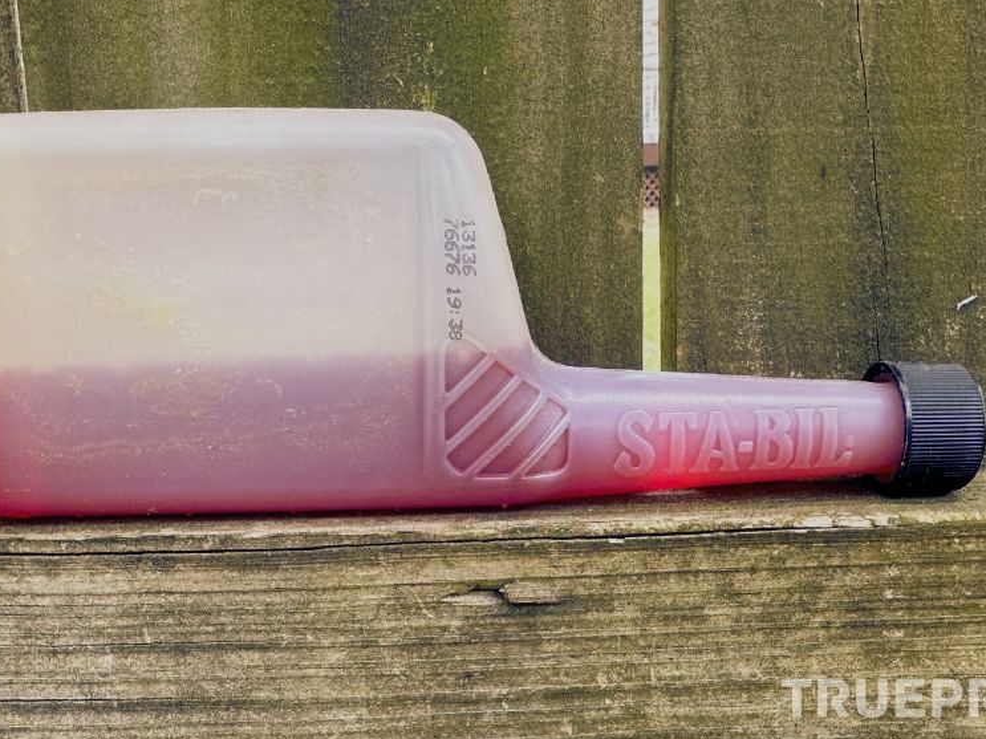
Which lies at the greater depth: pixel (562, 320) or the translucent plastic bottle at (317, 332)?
Pixel (562, 320) is more distant.
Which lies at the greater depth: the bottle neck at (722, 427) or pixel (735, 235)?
Pixel (735, 235) is more distant.
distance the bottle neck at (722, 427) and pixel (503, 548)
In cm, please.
About 5.6 cm.
